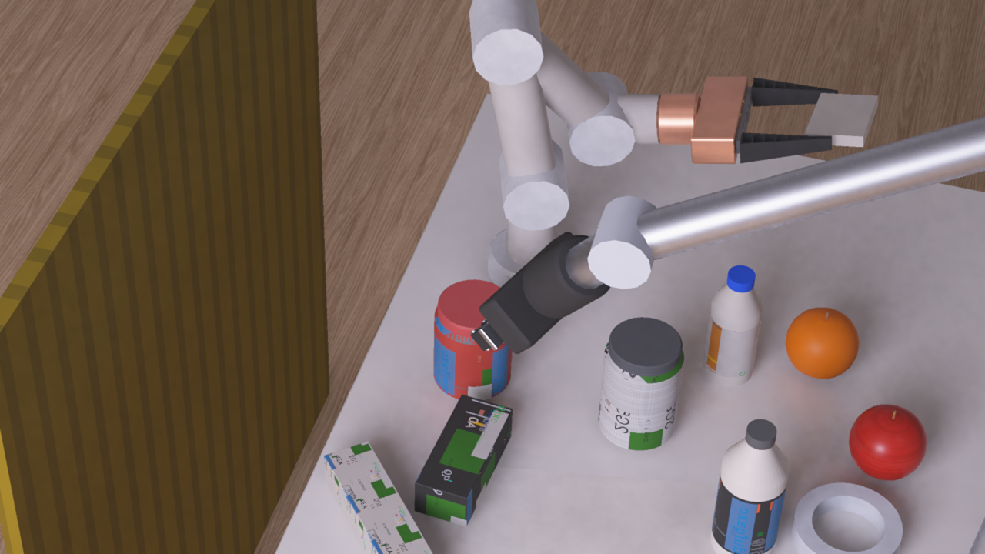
How far back from the lens is the jar near [460, 351] (feet)? -> approx. 7.5 ft
At what distance from the camera does the box near [463, 460] appear (feet)? -> approx. 7.3 ft
Camera-to-bottle near [733, 329] range (feet)? -> approx. 7.6 ft
Length of the straight line joining the box near [463, 460] and the bottle near [733, 329] (feet)? -> approx. 1.1 ft
Please verify whether the lens is less than 2.9 ft from the spot at pixel [731, 545]. -> no
Say the depth of the spot at pixel [584, 520]. I need it in feet. -> approx. 7.3 ft
Not the pixel distance, the real one: how far is the spot at pixel [669, 110] from the jar near [460, 351] (feet)? -> approx. 1.2 ft
